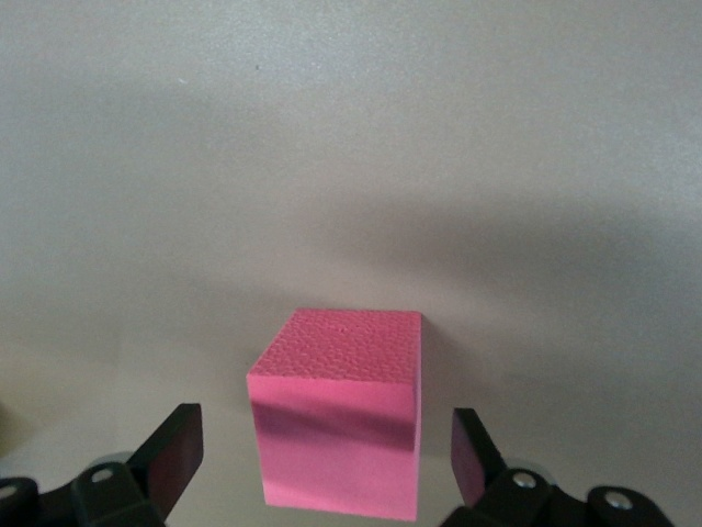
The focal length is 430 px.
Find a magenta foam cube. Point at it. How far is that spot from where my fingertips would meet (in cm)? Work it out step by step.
Where the fingertips would meet: pixel (327, 429), depth ~ 16.4 cm
Magenta foam cube: pixel (335, 390), depth ~ 14.9 cm
Forward = object depth - fingertip depth = 14.9 - 16.4 = -1.5 cm
Right of the fingertips ~ 0.4 cm
Down from the fingertips ~ -2.0 cm
Total distance = sqrt(forward**2 + right**2 + down**2) = sqrt((-1.5)**2 + 0.4**2 + (-2.0)**2) = 2.5 cm
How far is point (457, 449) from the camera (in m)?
0.141
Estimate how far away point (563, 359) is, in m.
0.191
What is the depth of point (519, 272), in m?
0.183
